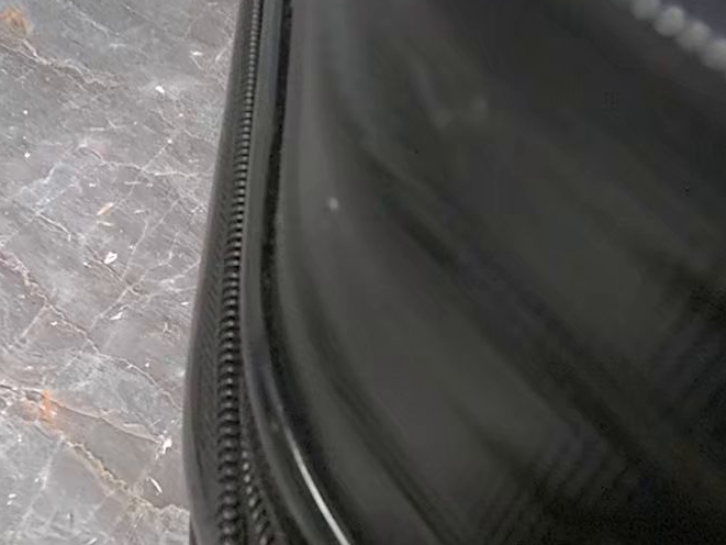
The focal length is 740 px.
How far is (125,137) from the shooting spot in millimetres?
285

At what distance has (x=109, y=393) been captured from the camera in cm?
21.3

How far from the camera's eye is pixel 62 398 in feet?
0.684

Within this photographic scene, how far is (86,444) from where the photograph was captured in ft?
0.660

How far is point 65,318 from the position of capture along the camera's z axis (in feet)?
0.744

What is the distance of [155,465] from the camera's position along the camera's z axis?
20.2 centimetres

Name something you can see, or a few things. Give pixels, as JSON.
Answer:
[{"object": "zipper track", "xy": [227, 363]}]
